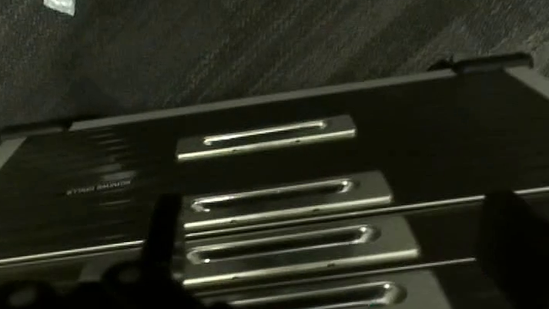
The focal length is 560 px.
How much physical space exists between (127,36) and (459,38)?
608 millimetres

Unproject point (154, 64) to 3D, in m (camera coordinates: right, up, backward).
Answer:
(-0.223, 0.165, -1.052)

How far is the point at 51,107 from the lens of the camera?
105.9cm

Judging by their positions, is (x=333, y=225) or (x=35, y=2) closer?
(x=333, y=225)

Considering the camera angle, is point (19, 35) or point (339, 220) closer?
point (339, 220)

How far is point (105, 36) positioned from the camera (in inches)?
40.78

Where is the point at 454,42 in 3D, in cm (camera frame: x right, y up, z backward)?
(33.0, 20.4, -107.8)

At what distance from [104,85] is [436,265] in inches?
31.56

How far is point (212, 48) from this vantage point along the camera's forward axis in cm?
105.1

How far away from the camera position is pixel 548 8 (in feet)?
3.536

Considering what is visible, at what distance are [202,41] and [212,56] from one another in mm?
33

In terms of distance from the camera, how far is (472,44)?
1082mm

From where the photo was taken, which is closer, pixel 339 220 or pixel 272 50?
pixel 339 220

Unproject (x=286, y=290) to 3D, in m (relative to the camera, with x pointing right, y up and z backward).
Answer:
(0.009, -0.101, -0.415)

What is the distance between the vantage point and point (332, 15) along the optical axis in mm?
1051

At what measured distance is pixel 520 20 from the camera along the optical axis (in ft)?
3.539

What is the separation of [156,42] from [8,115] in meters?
0.316

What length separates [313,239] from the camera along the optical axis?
1.564 ft

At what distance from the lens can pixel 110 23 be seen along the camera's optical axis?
1.031 meters

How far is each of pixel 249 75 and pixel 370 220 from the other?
2.061 ft

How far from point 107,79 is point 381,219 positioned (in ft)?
2.370
